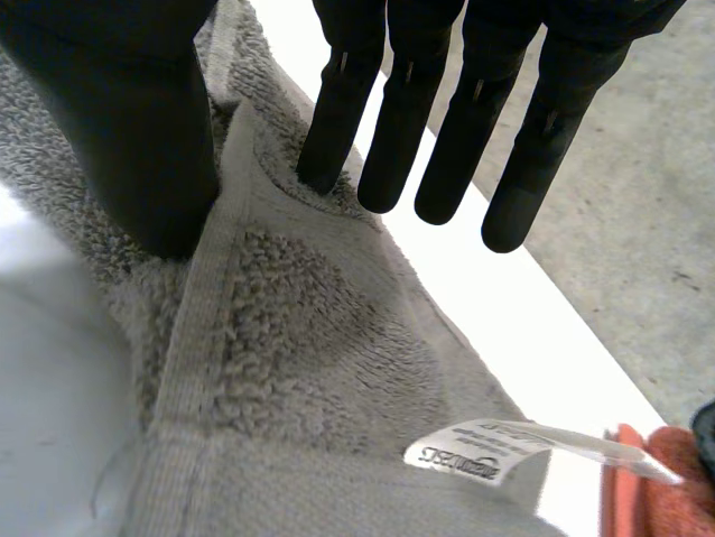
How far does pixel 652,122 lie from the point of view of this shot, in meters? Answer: I'd estimate 0.456 meters.
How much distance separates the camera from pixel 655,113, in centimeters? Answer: Roughly 45.4 centimeters.
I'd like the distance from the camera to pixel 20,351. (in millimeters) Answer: Its depth is about 111 millimeters.
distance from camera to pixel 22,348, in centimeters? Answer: That's 11.2 centimeters.
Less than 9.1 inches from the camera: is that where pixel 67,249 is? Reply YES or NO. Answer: YES.
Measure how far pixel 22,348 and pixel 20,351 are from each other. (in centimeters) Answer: Somewhere around 0.1 centimeters.
